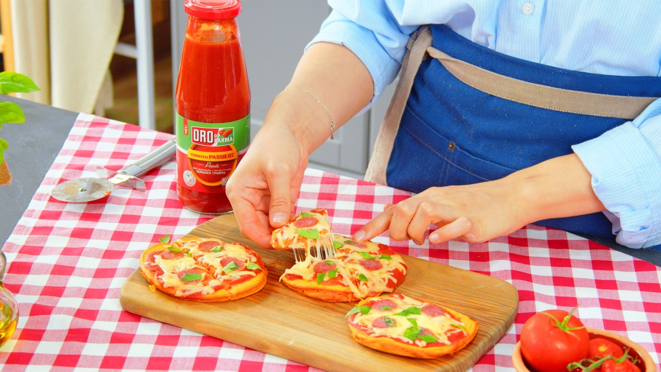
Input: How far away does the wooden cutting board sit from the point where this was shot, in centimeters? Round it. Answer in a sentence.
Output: The wooden cutting board sits 106 cm from the camera.
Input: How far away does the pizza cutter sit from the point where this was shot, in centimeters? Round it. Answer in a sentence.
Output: The pizza cutter sits 128 cm from the camera.
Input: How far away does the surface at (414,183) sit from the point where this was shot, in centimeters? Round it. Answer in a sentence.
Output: The surface at (414,183) sits 137 cm from the camera.
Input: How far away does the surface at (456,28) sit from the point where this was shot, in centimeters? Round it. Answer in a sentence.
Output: The surface at (456,28) sits 128 cm from the camera.
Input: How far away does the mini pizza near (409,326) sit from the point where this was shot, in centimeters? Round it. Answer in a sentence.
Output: The mini pizza near (409,326) sits 103 cm from the camera.
